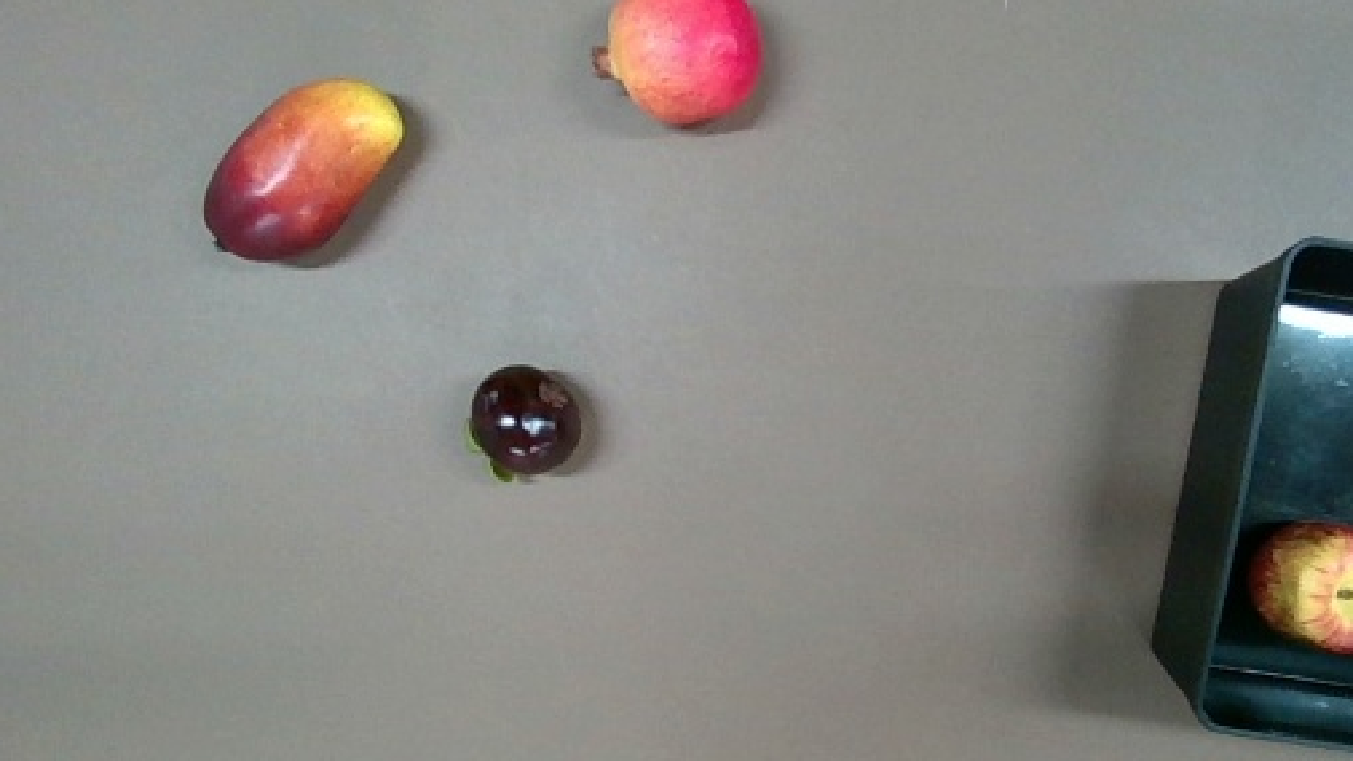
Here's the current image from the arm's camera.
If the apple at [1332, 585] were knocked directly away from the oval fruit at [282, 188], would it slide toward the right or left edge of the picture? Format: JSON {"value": "right"}
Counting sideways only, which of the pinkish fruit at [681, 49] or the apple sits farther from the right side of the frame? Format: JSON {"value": "the pinkish fruit"}
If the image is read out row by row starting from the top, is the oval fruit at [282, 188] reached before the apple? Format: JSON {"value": "yes"}
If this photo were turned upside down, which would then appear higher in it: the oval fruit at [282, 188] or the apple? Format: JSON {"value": "the apple"}
